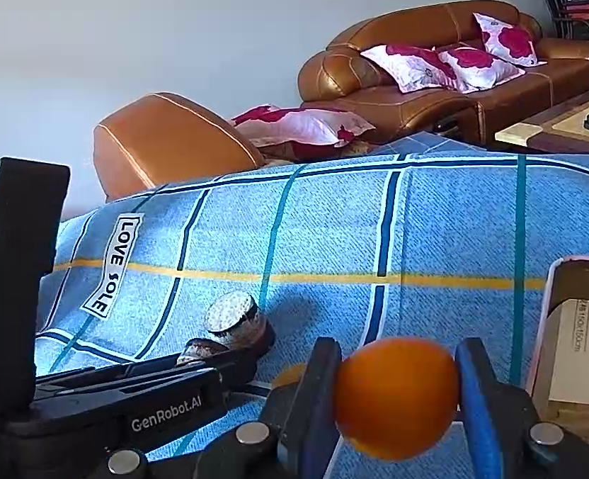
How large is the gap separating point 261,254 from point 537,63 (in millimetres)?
2878

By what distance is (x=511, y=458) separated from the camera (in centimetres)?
6.8

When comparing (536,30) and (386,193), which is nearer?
(386,193)

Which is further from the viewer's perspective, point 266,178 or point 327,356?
point 266,178

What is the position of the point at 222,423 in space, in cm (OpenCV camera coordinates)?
(-4.1, 9.4, 21.2)

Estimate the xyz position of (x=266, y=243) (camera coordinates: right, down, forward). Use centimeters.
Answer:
(-1.9, 0.3, 29.4)

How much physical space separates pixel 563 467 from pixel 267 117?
1.546 metres

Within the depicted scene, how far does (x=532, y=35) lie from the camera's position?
2659 millimetres

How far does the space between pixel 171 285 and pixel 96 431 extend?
0.684ft

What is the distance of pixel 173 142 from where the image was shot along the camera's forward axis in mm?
1080

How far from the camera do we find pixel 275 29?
2294mm

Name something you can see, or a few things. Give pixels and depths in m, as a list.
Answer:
- orange (397, 398): 0.105 m
- pink box (539, 338): 0.138 m

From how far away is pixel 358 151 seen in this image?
4.704ft

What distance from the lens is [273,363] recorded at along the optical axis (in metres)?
0.241

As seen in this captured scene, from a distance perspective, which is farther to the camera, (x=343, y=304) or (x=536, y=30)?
(x=536, y=30)

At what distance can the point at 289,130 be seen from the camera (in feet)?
4.536

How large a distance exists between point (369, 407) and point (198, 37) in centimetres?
236.4

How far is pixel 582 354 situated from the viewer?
0.548 ft
